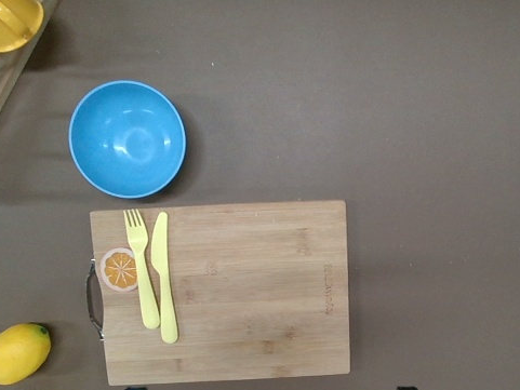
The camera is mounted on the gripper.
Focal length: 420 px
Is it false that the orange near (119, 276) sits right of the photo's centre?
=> yes
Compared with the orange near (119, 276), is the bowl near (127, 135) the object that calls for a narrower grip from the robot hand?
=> no
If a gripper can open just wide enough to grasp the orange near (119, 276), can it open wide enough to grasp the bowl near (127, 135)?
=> no
